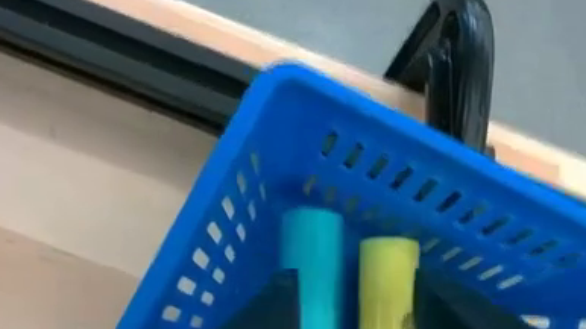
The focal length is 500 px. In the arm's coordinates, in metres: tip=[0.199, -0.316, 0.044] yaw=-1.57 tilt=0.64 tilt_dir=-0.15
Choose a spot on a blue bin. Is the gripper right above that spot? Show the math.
Blue bin: at (316, 147)
Going straight down, the gripper lands at: (351, 301)
Gap right in the picture ≈ -0.010 m
Gap up in the picture ≈ 0.041 m
Picture right, in the arm's axes = (cos(yaw), sin(yaw)) = (cos(-1.57), sin(-1.57)) = (0.001, -1.000)
Picture up, in the arm's axes = (-sin(yaw), cos(yaw)) = (1.000, 0.001)
Move = gap right * picture right + gap up * picture up = -0.010 * (0.001, -1.000) + 0.041 * (1.000, 0.001) = (0.041, 0.010) m
Target = tip + move = (0.199, -0.316) + (0.041, 0.010) = (0.240, -0.306) m
Length of the move = sqrt(0.041^2 + 0.010^2) = 0.042 m
Lined up (within 0.02 m)? 0.042 >= 0.02, so no
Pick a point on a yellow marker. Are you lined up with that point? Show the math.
Yellow marker: at (387, 253)
Going straight down, the gripper lands at: (351, 301)
Gap right in the picture ≈ 0.010 m
Gap up in the picture ≈ 0.013 m
Picture right, in the arm's axes = (cos(yaw), sin(yaw)) = (cos(-1.57), sin(-1.57)) = (0.001, -1.000)
Picture up, in the arm's axes = (-sin(yaw), cos(yaw)) = (1.000, 0.001)
Move = gap right * picture right + gap up * picture up = 0.010 * (0.001, -1.000) + 0.013 * (1.000, 0.001) = (0.013, -0.010) m
Target = tip + move = (0.199, -0.316) + (0.013, -0.010) = (0.212, -0.326) m
Length of the move = sqrt(0.013^2 + (-0.010)^2) = 0.016 m
Lined up (within 0.02 m)? 0.016 < 0.02, so yes
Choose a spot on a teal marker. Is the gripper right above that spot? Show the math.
Teal marker: at (310, 223)
Going straight down, the gripper lands at: (351, 301)
Gap right in the picture ≈ -0.011 m
Gap up in the picture ≈ 0.020 m
Picture right, in the arm's axes = (cos(yaw), sin(yaw)) = (cos(-1.57), sin(-1.57)) = (0.001, -1.000)
Picture up, in the arm's axes = (-sin(yaw), cos(yaw)) = (1.000, 0.001)
Move = gap right * picture right + gap up * picture up = -0.011 * (0.001, -1.000) + 0.020 * (1.000, 0.001) = (0.020, 0.011) m
Target = tip + move = (0.199, -0.316) + (0.020, 0.011) = (0.219, -0.305) m
Length of the move = sqrt(0.020^2 + 0.011^2) = 0.023 m
Lined up (within 0.02 m)? 0.023 >= 0.02, so no
